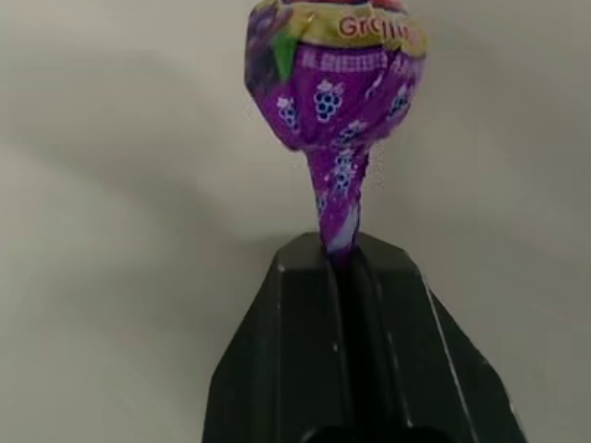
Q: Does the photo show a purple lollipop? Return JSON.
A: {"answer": true}
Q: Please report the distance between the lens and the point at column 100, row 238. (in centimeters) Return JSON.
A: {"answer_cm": 10.3}
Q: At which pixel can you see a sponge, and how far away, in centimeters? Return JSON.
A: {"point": null, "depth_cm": null}
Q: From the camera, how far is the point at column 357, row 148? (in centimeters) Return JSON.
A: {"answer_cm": 8.6}
